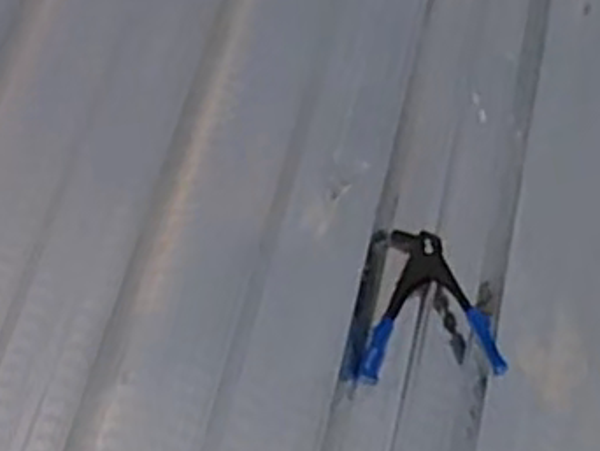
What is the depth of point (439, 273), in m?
1.511
